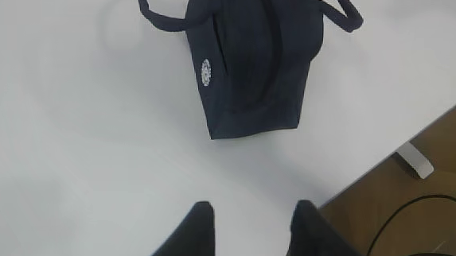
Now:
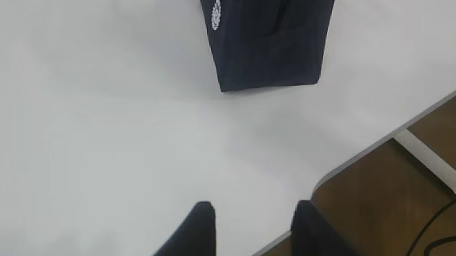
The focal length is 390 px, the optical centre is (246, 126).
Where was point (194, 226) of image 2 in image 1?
on the gripper
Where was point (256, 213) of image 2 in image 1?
out of view
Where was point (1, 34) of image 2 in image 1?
out of view
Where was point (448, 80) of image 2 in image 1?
[412, 122]
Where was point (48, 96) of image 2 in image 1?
[48, 146]
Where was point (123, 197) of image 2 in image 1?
[129, 250]
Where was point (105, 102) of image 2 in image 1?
[103, 152]
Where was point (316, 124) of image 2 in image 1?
[296, 170]
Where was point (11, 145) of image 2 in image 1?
[20, 200]
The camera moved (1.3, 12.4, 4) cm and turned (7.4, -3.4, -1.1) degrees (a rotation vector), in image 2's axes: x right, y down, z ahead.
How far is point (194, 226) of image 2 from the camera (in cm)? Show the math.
Same point in image 1: it moves with the camera, so can't triangulate
Estimated depth ≈ 9.8 cm
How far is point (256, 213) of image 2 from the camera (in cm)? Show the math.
Same point in image 1: out of view, so can't triangulate
Estimated depth ≈ 38.0 cm
